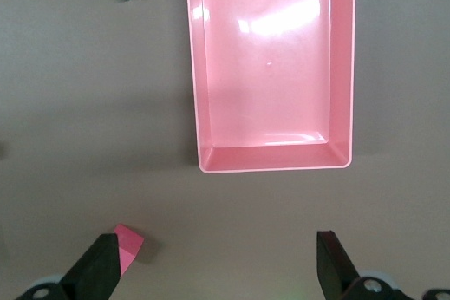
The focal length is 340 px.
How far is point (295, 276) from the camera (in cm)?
68.2
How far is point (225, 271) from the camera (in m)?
0.68
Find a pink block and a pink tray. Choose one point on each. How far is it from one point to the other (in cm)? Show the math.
Pink block: pixel (131, 241), depth ≈ 64.2 cm
Pink tray: pixel (271, 16), depth ≈ 57.5 cm
Gap in the image plane ≈ 49.0 cm
Depth gap = 64.2 − 57.5 = 6.7 cm
Straight-line distance = √(gap in the image plane² + depth gap²) = √(49.0² + 6.7²) = 49.5 cm
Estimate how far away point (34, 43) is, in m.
0.59
